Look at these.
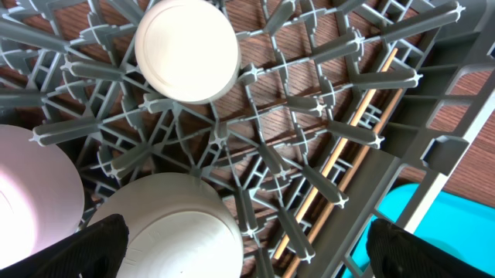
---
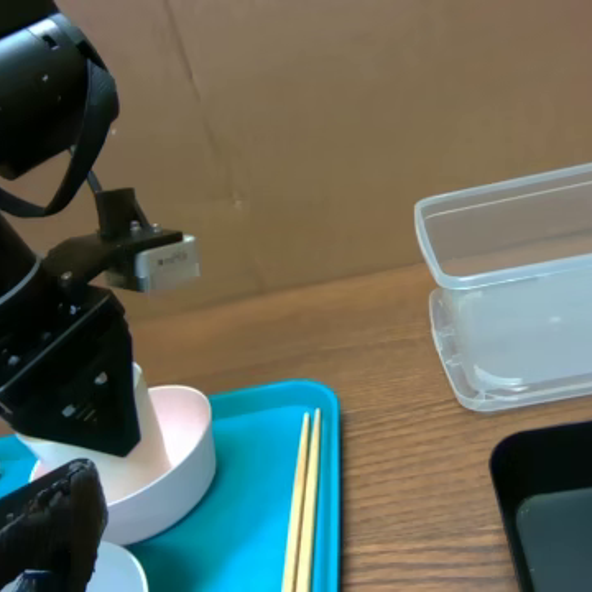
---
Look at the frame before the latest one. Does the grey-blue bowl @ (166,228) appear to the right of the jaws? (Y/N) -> N
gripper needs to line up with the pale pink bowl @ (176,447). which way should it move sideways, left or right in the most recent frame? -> left
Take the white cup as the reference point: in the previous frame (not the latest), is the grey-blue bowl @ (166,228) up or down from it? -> down
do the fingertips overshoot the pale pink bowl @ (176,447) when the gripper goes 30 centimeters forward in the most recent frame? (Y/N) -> Y
